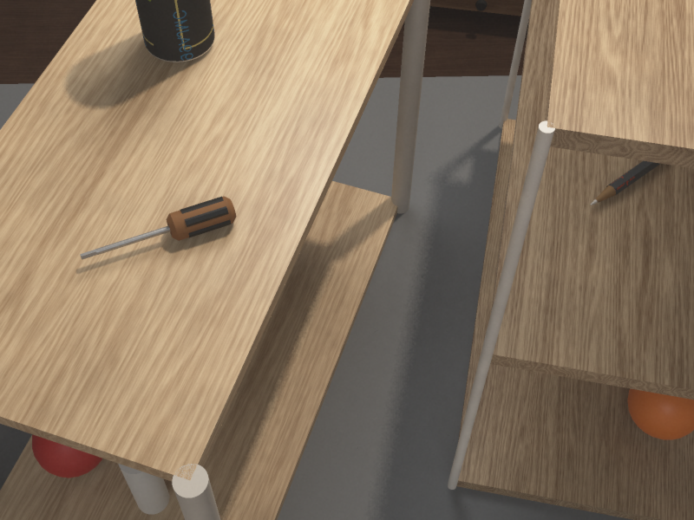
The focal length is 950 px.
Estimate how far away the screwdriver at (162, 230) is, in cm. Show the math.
Physical span ≈ 10.0 cm
Opposite edges: (80, 256), (233, 208)
Span in pixels = √((233 − 80)² + (256 − 208)²) = 160 px
Distance = focal length × physical span ÷ span in pixels = 950 × 10.0 ÷ 160 = 59.4 cm
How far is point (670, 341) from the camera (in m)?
0.65
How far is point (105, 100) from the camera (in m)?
0.69
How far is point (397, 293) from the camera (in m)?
0.96
